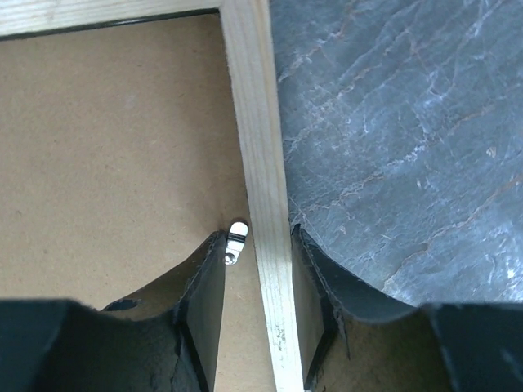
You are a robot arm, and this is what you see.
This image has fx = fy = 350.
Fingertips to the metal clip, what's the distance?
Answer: 15 millimetres
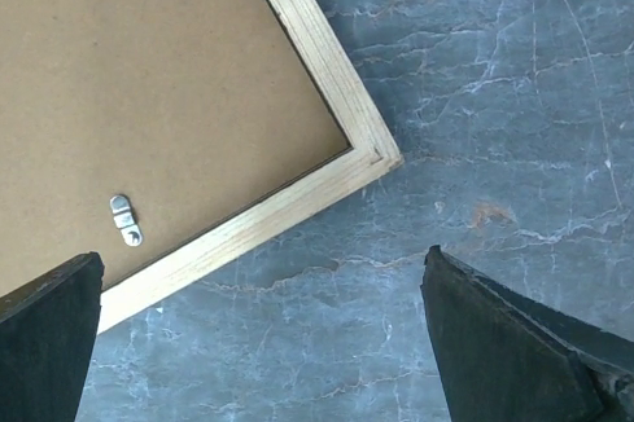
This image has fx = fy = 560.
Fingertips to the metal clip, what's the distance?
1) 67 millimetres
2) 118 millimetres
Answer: 2
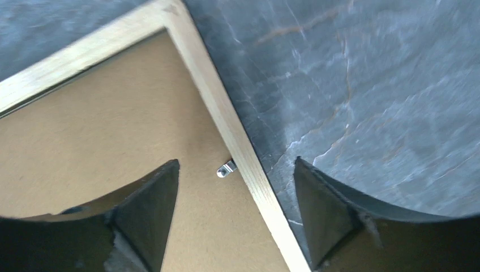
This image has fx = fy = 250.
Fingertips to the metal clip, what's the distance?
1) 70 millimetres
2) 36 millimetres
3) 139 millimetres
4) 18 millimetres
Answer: 2
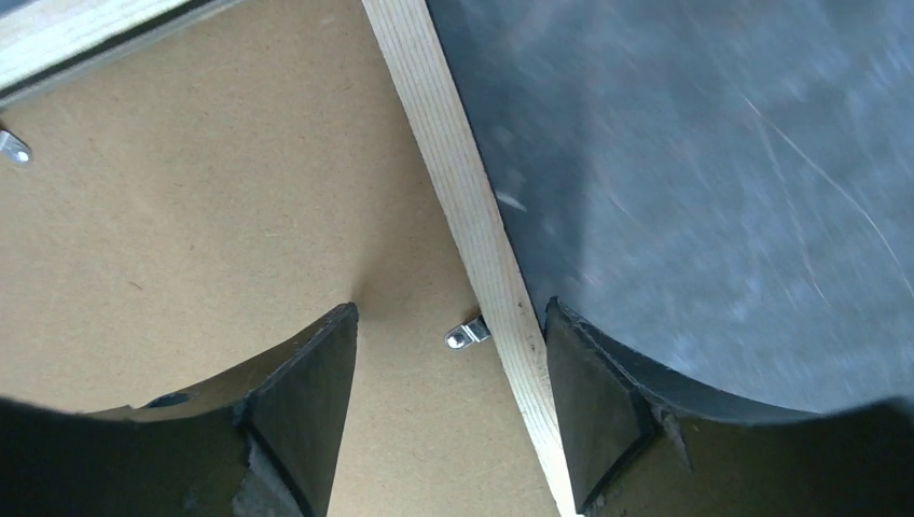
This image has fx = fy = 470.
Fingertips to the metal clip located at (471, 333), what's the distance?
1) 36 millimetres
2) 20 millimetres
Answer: 2
